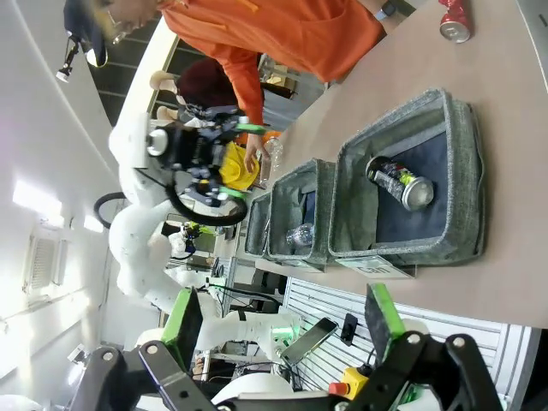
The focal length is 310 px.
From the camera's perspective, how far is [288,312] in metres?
1.169

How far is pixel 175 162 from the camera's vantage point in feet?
1.491

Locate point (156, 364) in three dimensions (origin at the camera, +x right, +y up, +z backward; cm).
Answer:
(-3.8, -4.9, -8.5)

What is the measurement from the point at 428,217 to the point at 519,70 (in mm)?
261

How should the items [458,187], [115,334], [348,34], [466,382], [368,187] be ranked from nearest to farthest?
[466,382]
[458,187]
[368,187]
[348,34]
[115,334]

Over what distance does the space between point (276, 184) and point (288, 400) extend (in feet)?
2.714

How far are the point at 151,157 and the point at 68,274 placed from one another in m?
3.718

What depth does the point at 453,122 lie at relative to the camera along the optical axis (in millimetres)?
329

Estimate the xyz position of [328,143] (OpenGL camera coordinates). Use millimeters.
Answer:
(153, 194, -859)

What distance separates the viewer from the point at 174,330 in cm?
10.8

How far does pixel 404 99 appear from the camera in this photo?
0.545 metres

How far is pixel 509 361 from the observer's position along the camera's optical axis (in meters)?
0.340

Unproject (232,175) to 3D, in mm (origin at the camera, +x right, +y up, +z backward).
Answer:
(-377, 328, -2756)

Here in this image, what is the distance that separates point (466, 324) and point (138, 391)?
546 millimetres

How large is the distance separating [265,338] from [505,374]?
86.6 centimetres

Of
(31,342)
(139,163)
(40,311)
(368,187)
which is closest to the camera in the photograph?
(139,163)

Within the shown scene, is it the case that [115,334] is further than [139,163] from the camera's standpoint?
Yes

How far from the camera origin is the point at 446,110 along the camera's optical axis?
1.092 ft

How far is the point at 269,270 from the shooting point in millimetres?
1112

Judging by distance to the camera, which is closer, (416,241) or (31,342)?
(416,241)

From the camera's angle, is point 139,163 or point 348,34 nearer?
point 139,163

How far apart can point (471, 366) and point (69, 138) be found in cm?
353.8

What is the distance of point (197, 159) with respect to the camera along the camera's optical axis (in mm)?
465
